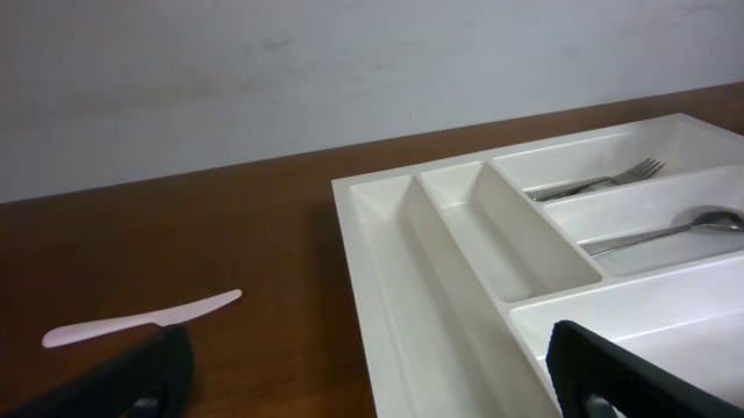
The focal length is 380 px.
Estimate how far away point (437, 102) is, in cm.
60.7
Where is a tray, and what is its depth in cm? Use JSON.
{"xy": [473, 271], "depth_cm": 27.7}
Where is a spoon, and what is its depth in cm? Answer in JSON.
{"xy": [722, 220], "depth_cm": 34.7}
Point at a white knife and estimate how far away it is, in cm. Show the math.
Location: (68, 334)
Edge pixels: (41, 341), (233, 300)
Size in the image = √((233 - 41)² + (341 - 300)²) = 196 px
Actual size ≈ 17.1 cm
Distance from the camera = focal length × actual size / size in the image = 380 × 17.1 / 196 = 33.2 cm
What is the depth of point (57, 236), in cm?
49.5
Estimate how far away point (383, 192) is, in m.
0.41
